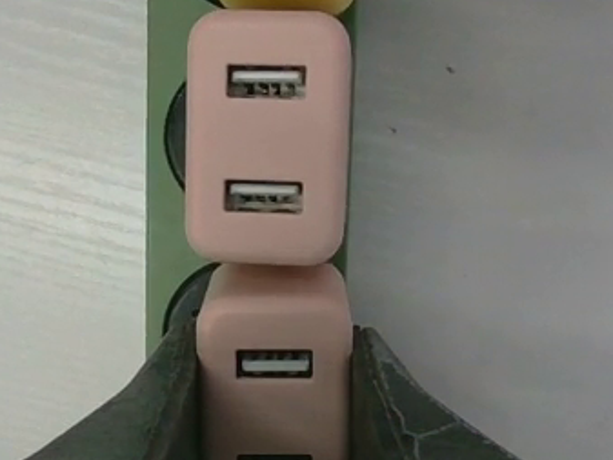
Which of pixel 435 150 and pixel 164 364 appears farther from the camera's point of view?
pixel 435 150

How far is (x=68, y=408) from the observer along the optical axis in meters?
0.218

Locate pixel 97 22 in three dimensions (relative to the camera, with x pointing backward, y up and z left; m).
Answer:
(-0.201, 0.053, 0.054)

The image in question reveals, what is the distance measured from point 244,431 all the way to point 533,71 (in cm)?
12.2

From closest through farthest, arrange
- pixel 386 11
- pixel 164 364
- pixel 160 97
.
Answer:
pixel 164 364, pixel 160 97, pixel 386 11

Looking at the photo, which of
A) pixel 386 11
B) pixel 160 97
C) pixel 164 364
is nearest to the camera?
pixel 164 364

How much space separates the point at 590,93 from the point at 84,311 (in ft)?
0.472

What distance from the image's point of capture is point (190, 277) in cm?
17.0

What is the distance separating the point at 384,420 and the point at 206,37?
6.2 centimetres

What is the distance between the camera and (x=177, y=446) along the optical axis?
3.46 inches

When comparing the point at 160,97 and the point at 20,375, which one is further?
the point at 20,375

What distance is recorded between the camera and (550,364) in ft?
0.690

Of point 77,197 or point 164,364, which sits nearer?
point 164,364

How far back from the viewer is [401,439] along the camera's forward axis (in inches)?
3.54

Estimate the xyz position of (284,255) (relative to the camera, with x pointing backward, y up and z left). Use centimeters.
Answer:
(-12.3, -0.4, 0.4)

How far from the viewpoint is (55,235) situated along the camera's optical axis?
210mm

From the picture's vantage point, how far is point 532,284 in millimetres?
207

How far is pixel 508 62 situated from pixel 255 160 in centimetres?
10.2

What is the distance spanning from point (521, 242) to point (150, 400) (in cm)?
13.0

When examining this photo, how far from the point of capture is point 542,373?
211 millimetres

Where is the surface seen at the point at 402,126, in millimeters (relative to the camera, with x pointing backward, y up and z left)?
(-202, 26, -24)

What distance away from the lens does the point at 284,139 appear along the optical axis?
0.121 metres
